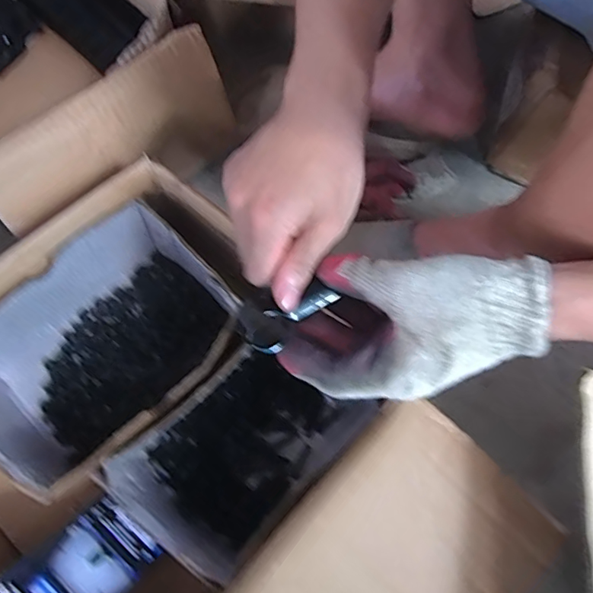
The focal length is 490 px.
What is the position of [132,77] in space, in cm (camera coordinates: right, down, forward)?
(-15.6, -20.9, 45.0)

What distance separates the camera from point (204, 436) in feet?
1.471

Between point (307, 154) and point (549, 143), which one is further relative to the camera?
point (549, 143)

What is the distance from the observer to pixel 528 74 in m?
0.507

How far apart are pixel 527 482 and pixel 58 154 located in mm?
521

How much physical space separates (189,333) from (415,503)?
0.244 meters

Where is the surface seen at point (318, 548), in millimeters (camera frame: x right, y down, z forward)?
(14, 161, 320)

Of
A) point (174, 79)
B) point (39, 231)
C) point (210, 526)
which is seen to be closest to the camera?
point (39, 231)

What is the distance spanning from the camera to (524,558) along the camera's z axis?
338mm

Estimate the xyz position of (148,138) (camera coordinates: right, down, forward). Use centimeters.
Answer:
(-14.8, -15.9, 47.7)

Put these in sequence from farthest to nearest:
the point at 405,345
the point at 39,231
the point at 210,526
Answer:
the point at 210,526
the point at 39,231
the point at 405,345

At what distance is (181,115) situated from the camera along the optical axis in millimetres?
490

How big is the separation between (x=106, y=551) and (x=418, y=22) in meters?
0.532

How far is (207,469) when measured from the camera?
1.447 ft

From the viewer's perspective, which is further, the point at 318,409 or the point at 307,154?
the point at 318,409

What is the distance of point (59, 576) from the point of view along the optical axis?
356 mm

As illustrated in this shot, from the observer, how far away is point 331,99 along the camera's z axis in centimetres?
29.3

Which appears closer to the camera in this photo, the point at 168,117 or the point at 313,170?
the point at 313,170

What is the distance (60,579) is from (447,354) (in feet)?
1.035

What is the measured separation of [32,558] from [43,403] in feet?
0.457

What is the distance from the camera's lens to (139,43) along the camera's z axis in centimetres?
46.9

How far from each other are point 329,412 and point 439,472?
5.62 inches

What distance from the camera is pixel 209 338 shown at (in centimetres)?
45.0
